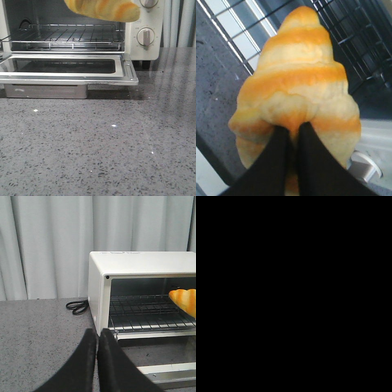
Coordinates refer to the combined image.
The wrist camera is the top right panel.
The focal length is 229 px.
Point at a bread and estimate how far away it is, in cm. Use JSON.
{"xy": [298, 88], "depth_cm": 11.4}
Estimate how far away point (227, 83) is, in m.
0.268
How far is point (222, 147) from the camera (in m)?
0.257
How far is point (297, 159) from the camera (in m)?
0.100
